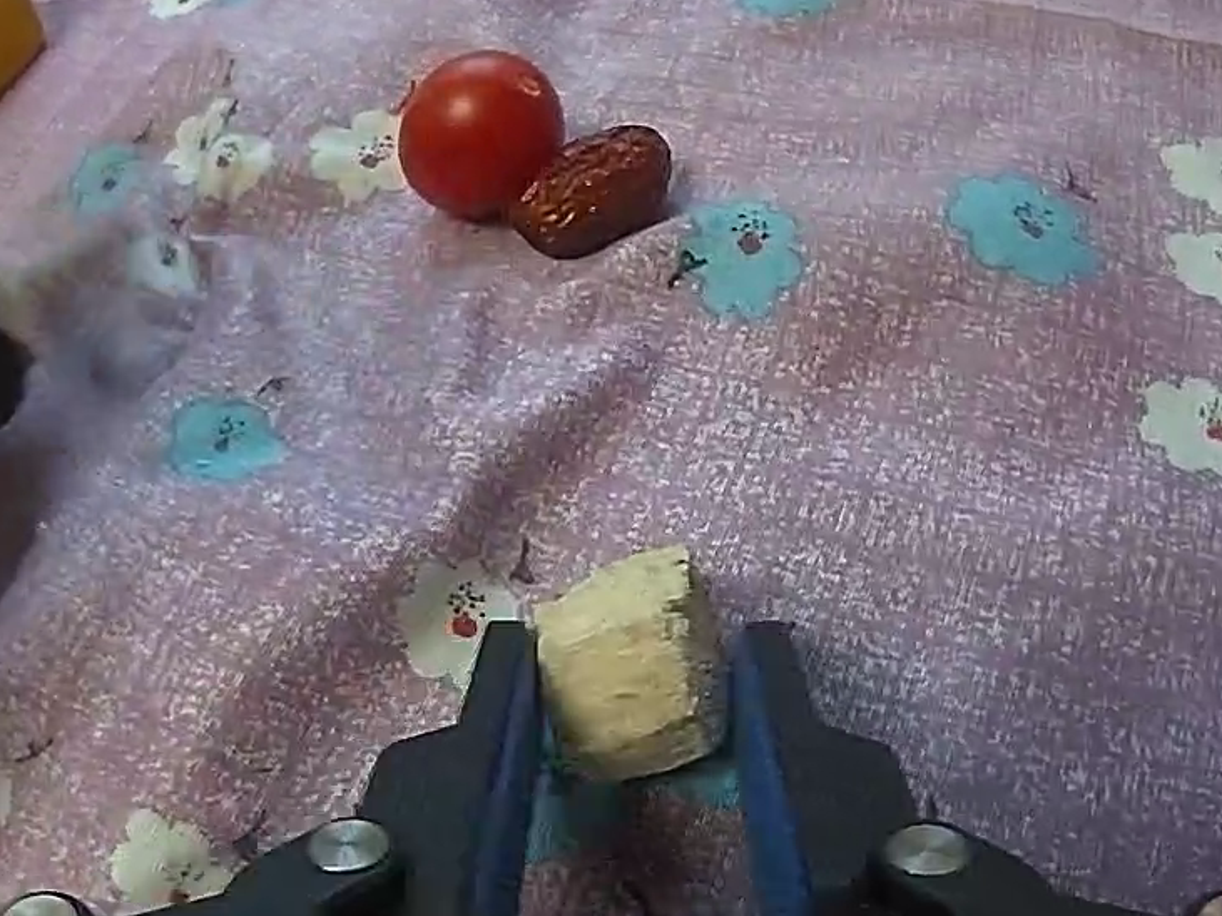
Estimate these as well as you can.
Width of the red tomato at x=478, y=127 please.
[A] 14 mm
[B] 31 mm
B
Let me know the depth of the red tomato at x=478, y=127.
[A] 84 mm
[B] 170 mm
B
